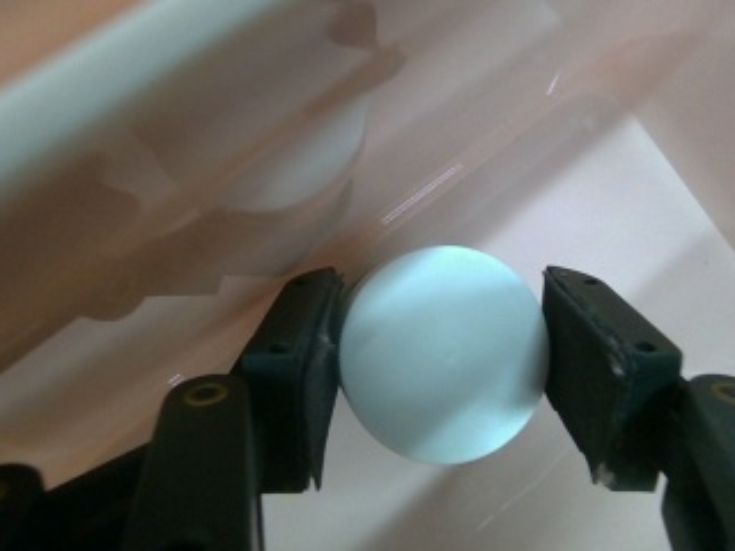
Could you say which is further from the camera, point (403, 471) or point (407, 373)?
point (403, 471)

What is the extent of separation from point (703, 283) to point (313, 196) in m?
0.127

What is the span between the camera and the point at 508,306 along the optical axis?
77 millimetres

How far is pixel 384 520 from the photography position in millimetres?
140

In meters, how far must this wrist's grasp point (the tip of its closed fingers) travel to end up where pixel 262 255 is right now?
0.053

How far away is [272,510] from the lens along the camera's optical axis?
13.7cm

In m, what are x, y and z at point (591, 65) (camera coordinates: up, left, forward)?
(0.067, -0.071, 0.154)

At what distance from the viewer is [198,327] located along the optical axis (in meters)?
0.138

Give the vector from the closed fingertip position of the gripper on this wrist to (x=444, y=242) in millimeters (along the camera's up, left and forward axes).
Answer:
(17, -7, 33)

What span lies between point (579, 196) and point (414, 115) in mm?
57

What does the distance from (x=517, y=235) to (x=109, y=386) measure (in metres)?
0.123

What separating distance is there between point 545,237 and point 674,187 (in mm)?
48

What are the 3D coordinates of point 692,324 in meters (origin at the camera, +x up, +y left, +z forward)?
(-0.016, -0.104, 0.154)

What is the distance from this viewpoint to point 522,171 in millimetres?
150

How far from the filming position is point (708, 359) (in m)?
0.154

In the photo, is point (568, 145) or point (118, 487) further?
point (568, 145)

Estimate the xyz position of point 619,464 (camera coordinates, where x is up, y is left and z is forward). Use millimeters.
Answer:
(-27, -36, 70)

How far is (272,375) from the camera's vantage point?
70 millimetres

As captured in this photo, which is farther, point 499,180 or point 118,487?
point 499,180

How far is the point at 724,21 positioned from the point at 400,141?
86mm

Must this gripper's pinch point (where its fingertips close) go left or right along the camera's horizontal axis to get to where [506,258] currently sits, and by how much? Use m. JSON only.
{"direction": "right", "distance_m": 0.026}

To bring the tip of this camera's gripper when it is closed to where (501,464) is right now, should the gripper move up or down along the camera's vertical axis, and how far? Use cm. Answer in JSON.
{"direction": "down", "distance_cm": 4.8}

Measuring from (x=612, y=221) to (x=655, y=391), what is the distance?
100 millimetres

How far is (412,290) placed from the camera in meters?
0.075

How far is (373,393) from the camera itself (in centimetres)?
7.3
